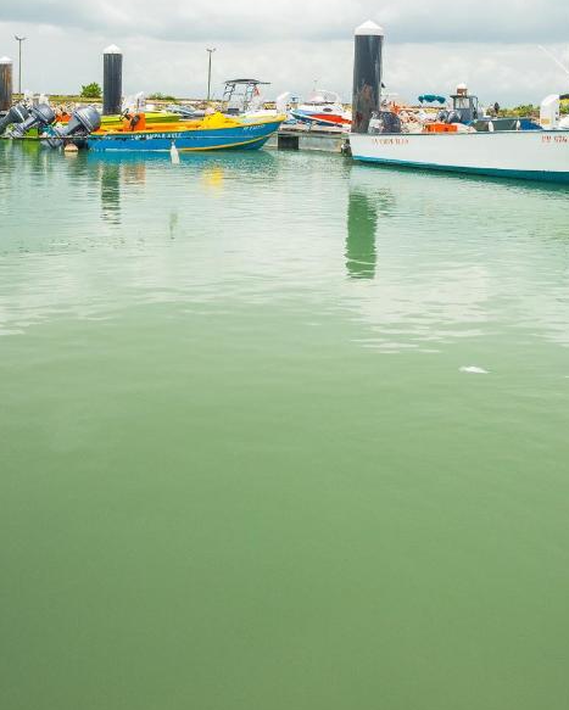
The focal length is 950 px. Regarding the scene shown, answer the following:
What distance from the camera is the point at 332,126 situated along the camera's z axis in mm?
50562

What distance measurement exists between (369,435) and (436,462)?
61 cm

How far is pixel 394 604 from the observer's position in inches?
173

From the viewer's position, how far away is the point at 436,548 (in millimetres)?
4910

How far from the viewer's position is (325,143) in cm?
4621

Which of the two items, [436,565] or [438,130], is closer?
[436,565]

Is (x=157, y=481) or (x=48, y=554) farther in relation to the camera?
(x=157, y=481)

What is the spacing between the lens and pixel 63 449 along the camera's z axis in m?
6.17

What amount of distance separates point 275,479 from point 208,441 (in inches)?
30.1

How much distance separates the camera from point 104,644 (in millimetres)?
4044

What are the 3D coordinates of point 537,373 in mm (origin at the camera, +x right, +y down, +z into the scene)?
(2118, 151, 7956)

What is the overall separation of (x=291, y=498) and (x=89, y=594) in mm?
1411

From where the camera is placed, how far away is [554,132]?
2798 centimetres

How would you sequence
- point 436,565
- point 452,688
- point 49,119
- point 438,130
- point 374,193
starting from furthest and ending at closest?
1. point 49,119
2. point 438,130
3. point 374,193
4. point 436,565
5. point 452,688

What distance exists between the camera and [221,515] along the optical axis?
522 centimetres

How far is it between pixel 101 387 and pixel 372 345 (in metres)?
2.61

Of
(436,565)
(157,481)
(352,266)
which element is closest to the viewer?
(436,565)

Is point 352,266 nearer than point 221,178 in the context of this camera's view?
Yes

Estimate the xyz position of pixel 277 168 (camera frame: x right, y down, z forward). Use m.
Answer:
(-0.27, -6.78, 34.34)

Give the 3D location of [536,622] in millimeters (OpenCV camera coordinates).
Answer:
(1106, 1169, 4257)

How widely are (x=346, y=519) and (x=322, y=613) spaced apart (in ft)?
3.15

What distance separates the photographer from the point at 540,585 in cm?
458

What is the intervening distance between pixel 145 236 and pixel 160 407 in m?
9.23
